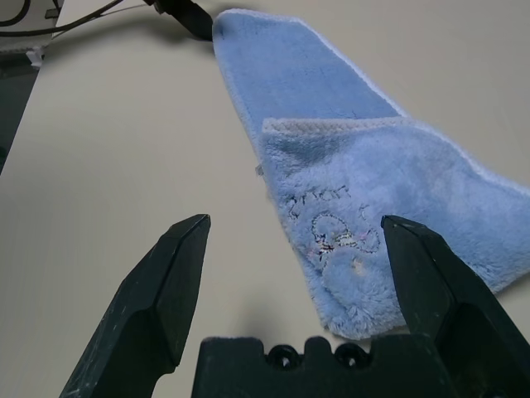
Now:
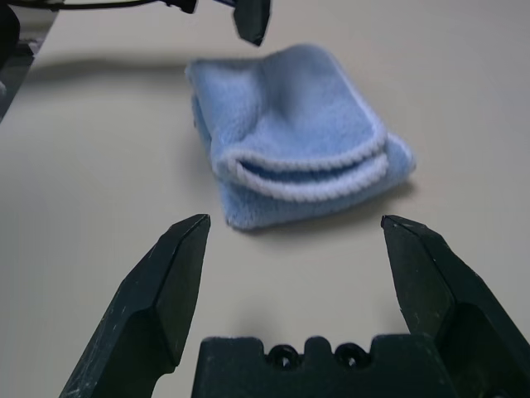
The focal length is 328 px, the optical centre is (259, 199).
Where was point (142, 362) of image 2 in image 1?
on the gripper
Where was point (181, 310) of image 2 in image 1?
on the gripper
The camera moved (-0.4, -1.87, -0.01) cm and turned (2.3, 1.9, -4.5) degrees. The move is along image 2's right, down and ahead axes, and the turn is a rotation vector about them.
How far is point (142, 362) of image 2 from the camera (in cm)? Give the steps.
Same point in image 1: it moves with the camera, so can't triangulate
Depth by eye ≈ 7.7 cm
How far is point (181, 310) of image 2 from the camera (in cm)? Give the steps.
Same point in image 1: it moves with the camera, so can't triangulate
Depth by eye ≈ 9.3 cm
